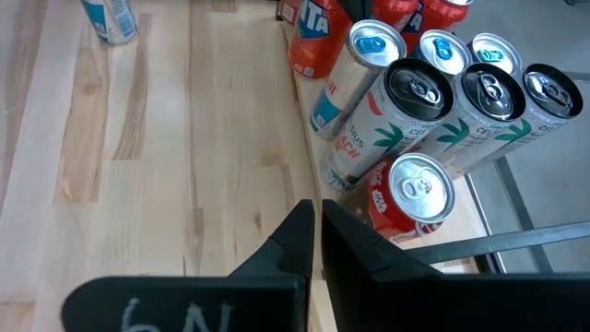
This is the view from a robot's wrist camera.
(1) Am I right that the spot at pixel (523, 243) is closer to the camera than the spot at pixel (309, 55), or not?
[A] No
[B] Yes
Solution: [B]
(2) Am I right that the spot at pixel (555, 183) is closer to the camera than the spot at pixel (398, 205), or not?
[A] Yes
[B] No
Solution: [B]
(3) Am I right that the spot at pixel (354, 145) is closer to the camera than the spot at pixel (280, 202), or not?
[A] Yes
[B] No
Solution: [A]
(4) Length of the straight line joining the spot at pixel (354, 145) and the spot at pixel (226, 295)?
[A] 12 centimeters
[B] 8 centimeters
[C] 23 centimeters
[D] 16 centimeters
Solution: [C]
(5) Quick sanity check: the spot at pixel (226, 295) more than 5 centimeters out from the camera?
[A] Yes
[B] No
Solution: [B]
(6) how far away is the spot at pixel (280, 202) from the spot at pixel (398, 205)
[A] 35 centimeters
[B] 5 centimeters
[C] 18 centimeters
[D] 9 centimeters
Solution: [C]
